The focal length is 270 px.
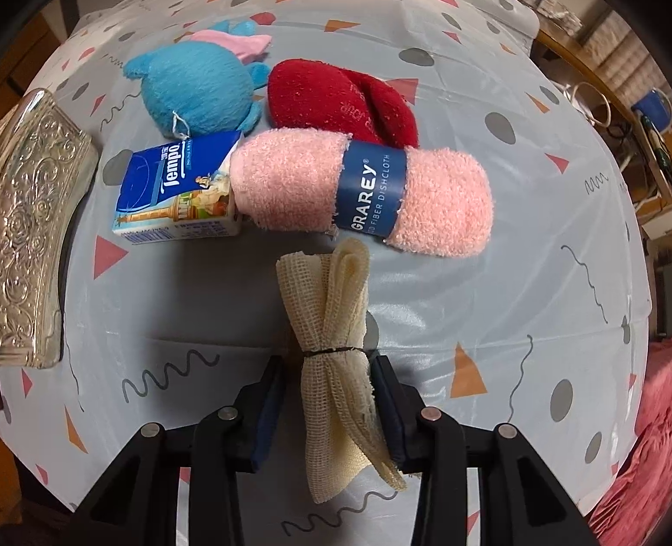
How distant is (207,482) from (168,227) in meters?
0.243

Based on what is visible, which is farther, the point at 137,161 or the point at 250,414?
the point at 137,161

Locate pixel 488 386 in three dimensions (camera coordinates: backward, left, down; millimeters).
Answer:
(-236, -168, 120)

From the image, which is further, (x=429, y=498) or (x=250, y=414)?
(x=250, y=414)

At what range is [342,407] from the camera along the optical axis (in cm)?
9.3

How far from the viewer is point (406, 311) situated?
25.0 centimetres

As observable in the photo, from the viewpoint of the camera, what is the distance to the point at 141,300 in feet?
0.780

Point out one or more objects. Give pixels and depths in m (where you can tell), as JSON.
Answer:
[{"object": "blue plush toy", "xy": [194, 89], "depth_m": 0.191}, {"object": "silver embossed box", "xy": [25, 232]}, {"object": "red cloth", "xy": [333, 102], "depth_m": 0.236}, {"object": "pink dishcloth roll", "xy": [290, 184], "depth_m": 0.212}, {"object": "blue tissue pack", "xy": [173, 193], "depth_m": 0.218}]

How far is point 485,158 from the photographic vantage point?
0.294 m

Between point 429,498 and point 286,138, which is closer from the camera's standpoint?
point 429,498

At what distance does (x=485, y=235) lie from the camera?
0.221 metres

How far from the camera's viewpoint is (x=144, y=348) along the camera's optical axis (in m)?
0.228

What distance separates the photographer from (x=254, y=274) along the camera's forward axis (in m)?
0.252

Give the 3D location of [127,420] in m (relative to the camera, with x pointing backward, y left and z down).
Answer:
(-0.208, 0.251, 0.173)

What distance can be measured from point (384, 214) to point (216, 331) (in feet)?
0.629

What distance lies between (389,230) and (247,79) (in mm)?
239

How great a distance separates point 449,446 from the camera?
6.0 centimetres

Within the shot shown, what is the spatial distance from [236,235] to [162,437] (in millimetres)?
223
